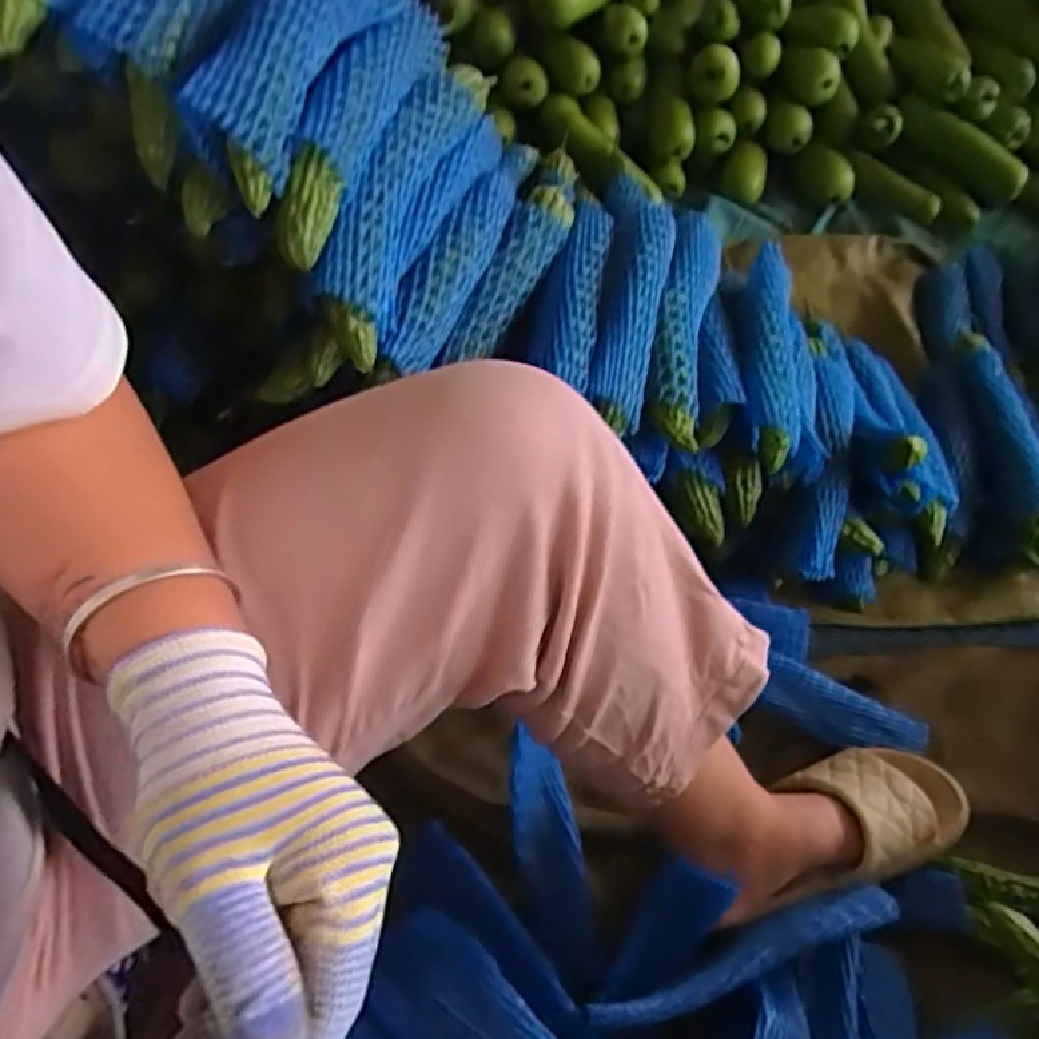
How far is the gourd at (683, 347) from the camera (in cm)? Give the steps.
Edge pixels: (700, 213), (668, 441)
Physical size ≈ 21.0 cm
Size in pixels = √((700 - 668)² + (441 - 213)²) = 230 px
Focal length ≈ 770 px
Depth = focal length × physical size / size in pixels = 770 × 21.0 / 230 = 70.3 cm
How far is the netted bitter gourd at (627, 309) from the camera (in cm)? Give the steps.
Edge pixels: (640, 188), (616, 434)
Physical size ≈ 21.9 cm
Size in pixels = √((640 - 616)² + (434 - 188)²) = 247 px
Depth = focal length × physical size / size in pixels = 770 × 21.9 / 247 = 68.3 cm
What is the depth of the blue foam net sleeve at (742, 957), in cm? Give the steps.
Edge pixels: (593, 1026), (888, 893)
Physical size ≈ 22.6 cm
Size in pixels = √((888 - 593)² + (1026 - 893)²) = 324 px
Depth = focal length × physical size / size in pixels = 770 × 22.6 / 324 = 53.7 cm
